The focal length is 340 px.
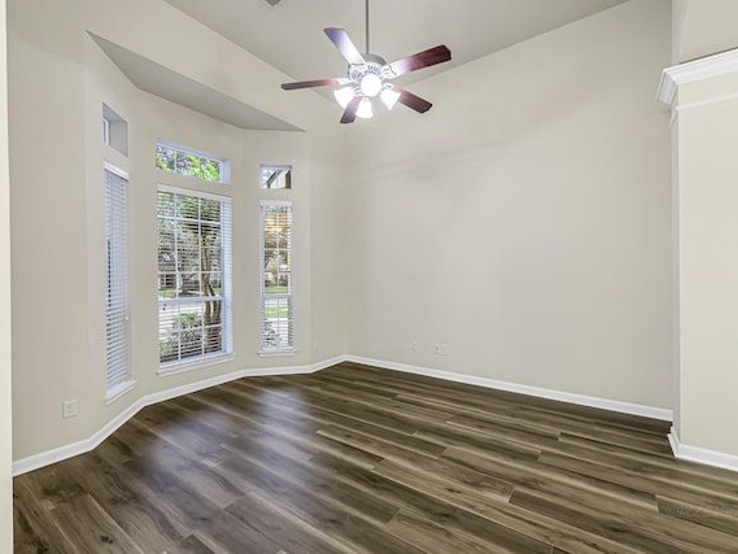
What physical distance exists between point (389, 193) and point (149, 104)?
2977 millimetres

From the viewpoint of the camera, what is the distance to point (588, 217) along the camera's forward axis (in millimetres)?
3469

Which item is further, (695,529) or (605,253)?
(605,253)

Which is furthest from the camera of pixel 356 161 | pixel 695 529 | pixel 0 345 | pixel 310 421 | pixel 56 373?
pixel 356 161

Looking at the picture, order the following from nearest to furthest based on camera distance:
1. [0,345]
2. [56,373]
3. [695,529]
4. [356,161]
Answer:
[0,345] → [695,529] → [56,373] → [356,161]

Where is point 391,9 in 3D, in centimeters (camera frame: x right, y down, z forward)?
(20, -252, 323)

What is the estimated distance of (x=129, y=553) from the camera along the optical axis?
1659 mm

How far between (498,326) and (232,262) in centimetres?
335

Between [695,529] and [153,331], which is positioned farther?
[153,331]

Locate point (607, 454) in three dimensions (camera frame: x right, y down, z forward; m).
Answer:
(1.77, 1.32, 2.60)

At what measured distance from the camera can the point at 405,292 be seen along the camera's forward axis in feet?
15.6

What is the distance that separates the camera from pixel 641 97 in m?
3.19

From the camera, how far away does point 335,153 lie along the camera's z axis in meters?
5.07

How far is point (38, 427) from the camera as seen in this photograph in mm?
2398

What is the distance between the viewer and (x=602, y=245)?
11.2ft

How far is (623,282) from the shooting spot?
3.32 metres

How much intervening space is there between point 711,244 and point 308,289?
13.0 feet

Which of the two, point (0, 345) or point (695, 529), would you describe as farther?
point (695, 529)

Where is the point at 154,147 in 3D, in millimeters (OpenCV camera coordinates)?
(-2273, -1374, 3559)

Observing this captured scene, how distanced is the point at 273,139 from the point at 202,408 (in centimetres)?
337

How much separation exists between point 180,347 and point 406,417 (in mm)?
2664

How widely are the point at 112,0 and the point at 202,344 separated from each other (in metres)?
3.39

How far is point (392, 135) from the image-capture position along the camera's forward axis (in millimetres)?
4782
